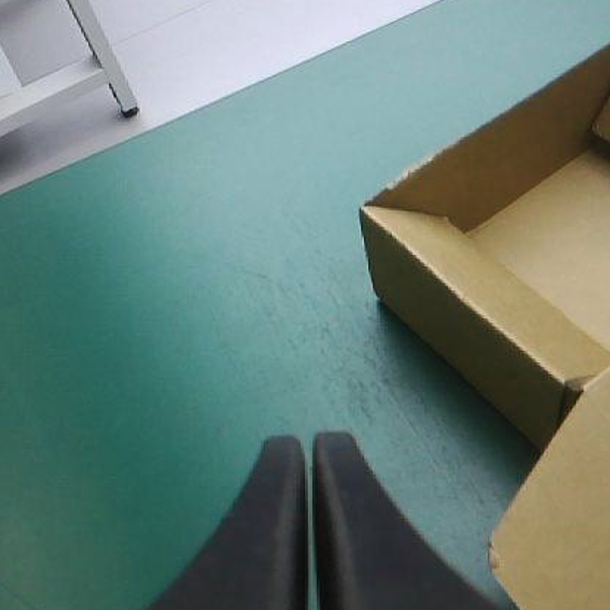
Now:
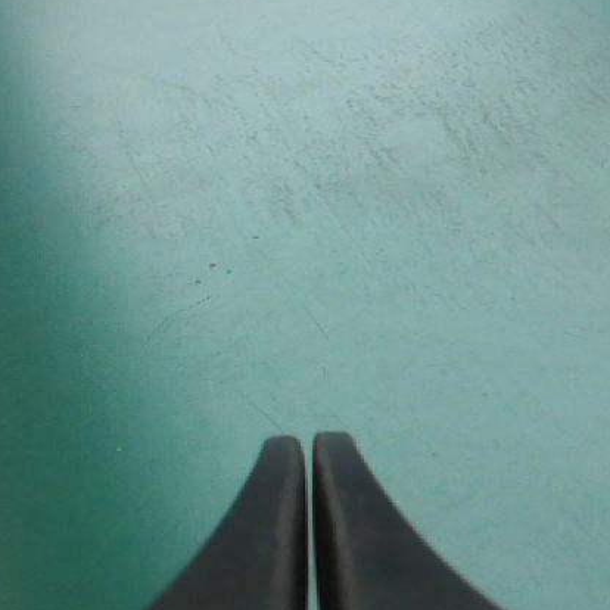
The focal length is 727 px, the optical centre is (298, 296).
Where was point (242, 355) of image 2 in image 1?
hidden
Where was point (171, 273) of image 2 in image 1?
hidden
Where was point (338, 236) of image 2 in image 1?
[404, 437]
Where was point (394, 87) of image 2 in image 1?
hidden
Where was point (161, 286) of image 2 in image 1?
hidden
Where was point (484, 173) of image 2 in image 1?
hidden
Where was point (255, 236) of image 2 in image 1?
hidden
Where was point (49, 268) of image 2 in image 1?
[184, 483]
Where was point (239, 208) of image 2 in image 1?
[322, 411]
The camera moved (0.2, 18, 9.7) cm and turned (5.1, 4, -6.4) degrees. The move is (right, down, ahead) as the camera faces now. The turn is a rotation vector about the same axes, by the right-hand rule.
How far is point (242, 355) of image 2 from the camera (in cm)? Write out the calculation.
Same point in image 1: hidden, so can't triangulate
Estimated depth ≈ 34.3 cm
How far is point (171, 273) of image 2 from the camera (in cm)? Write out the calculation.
Same point in image 1: hidden, so can't triangulate
Estimated depth ≈ 38.5 cm
